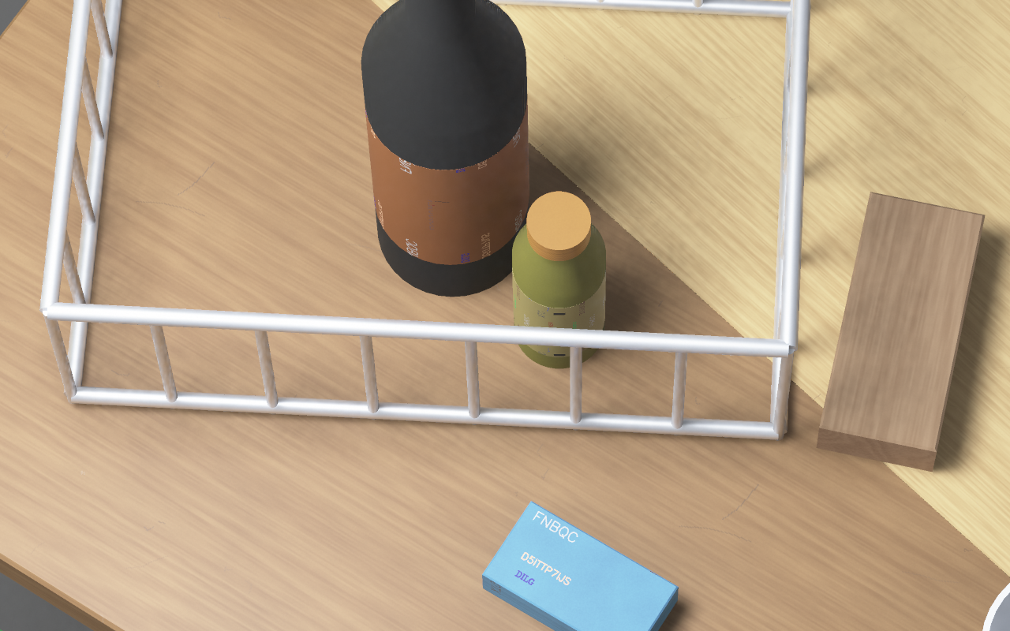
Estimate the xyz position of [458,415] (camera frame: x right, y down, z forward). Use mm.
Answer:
(-22, 49, 2130)

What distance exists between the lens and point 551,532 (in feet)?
6.87

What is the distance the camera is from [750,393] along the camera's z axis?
2.14 meters

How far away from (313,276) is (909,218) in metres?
0.29

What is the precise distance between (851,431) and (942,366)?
5.6cm

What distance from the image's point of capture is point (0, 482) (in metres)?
2.13

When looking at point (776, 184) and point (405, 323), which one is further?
point (776, 184)

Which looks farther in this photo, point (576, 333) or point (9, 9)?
point (9, 9)

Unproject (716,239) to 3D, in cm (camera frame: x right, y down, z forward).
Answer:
(10.5, -3.8, 217.5)

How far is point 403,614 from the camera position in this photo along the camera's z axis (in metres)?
2.10

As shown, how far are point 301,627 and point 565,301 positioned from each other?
0.666ft

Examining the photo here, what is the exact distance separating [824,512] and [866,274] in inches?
4.67

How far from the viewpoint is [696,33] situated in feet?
7.28

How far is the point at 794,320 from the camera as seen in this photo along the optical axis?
2.03 m

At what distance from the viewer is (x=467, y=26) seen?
76.85 inches

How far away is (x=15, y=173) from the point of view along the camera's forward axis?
219.5cm
